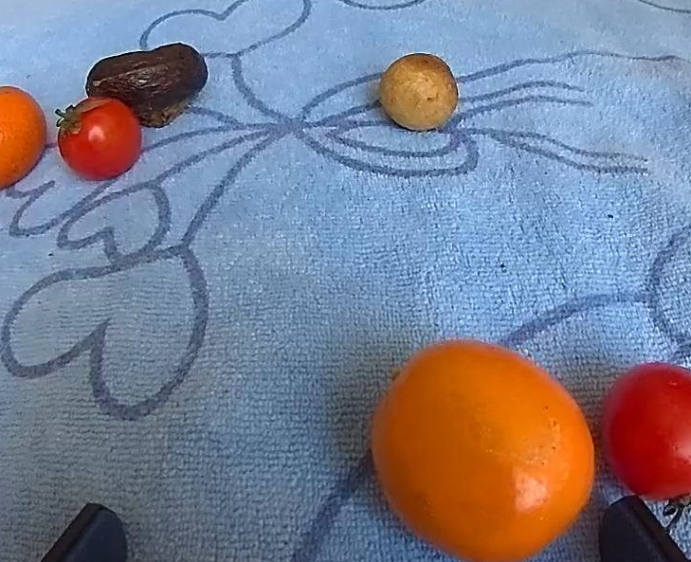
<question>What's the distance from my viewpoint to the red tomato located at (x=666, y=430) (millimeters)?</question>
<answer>Around 94 millimeters</answer>
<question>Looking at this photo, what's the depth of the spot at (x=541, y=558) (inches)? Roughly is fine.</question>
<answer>Around 4 inches</answer>
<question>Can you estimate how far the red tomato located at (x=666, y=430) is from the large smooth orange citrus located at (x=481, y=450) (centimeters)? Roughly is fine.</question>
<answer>Around 4 centimeters</answer>
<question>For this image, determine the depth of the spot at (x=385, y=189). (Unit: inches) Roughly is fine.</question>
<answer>Around 7 inches</answer>
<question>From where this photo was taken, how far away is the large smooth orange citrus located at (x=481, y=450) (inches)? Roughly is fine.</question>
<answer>Around 3 inches</answer>
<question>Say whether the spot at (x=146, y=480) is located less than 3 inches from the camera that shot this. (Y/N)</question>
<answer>N</answer>
